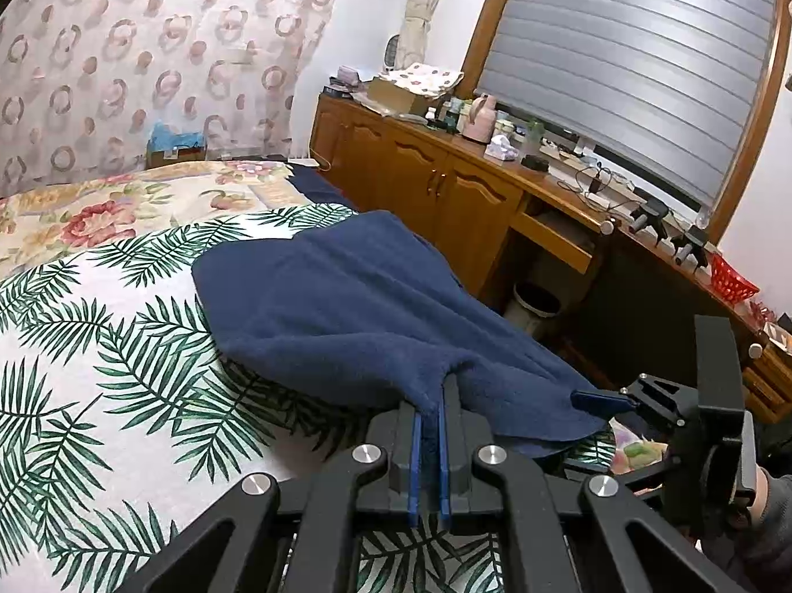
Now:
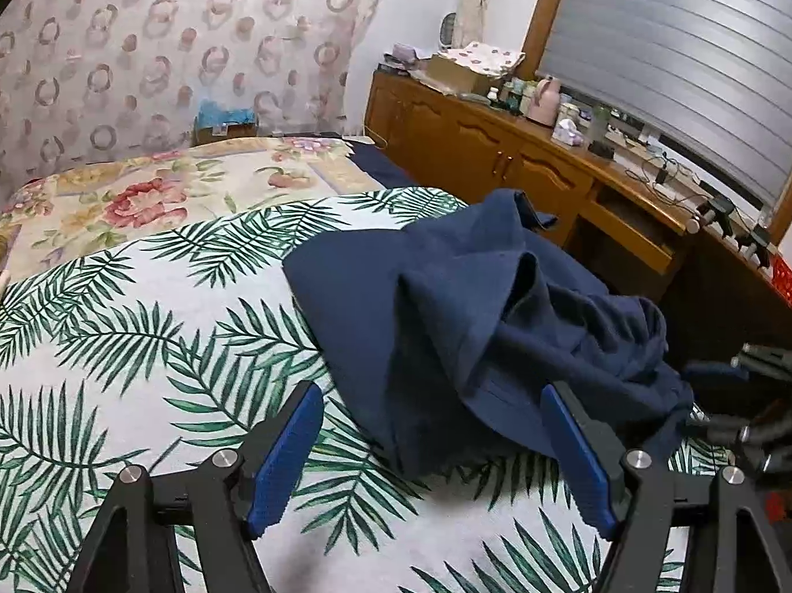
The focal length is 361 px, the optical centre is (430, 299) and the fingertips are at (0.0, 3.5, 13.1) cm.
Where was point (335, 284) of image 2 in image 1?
[226, 283]
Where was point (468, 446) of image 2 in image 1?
[310, 407]
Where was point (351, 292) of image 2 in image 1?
[236, 289]
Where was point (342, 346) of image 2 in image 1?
[225, 329]
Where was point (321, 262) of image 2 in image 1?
[218, 266]
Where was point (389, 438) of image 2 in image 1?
[251, 396]
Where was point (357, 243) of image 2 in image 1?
[249, 250]
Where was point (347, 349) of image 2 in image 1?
[228, 331]
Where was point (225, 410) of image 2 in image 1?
[134, 375]
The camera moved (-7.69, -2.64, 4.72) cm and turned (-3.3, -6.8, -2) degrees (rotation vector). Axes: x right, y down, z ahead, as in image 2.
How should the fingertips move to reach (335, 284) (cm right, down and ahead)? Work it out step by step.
In image 1: (226, 283)
Lens distortion: too large to triangulate
Depth ≈ 25.4 cm
Right of the camera = (x − centre x) × depth ÷ focal length = (335 − 430) × 25.4 ÷ 361 = -6.7 cm
Down from the camera = (y − centre y) × depth ÷ focal length = (284 − 299) × 25.4 ÷ 361 = -1.1 cm
From the fingertips = (right, down, depth) − fingertips = (-6.7, -1.1, 25.4) − (0.0, 3.5, 13.1) = (-6.7, -4.6, 12.3) cm
Between the fingers? no
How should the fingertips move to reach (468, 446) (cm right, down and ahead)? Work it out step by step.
In image 1: (310, 407)
Lens distortion: too large to triangulate
Depth ≈ 16.3 cm
Right of the camera ≈ 1.9 cm
Down from the camera ≈ 7.1 cm
From the fingertips = (right, down, depth) − fingertips = (1.9, 7.1, 16.3) − (0.0, 3.5, 13.1) = (1.9, 3.6, 3.2) cm
Between the fingers? no
